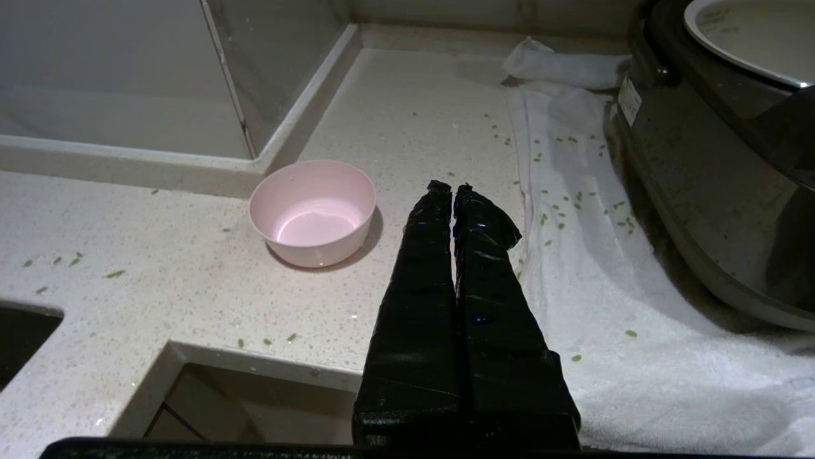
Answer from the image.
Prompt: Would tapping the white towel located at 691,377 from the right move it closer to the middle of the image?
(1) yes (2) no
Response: (1)

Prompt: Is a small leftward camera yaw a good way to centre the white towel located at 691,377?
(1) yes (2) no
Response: (2)

